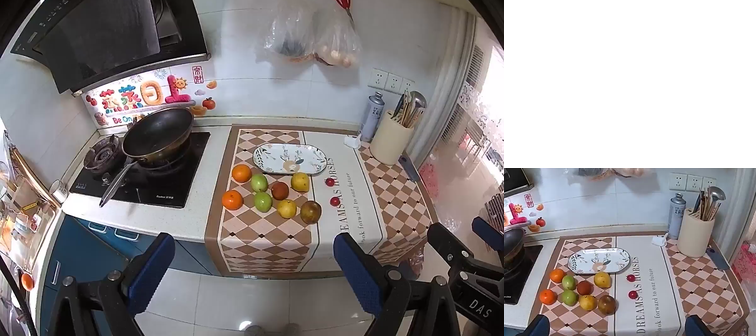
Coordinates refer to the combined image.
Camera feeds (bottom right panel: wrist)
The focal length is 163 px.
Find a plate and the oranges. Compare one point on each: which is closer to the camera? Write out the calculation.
Plate: pixel (615, 255), depth ≈ 75.2 cm
Oranges: pixel (548, 296), depth ≈ 57.5 cm
Depths: 57.5 < 75.2
Closer: oranges
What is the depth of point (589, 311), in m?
0.565
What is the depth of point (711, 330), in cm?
53.7
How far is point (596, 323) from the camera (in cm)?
53.1
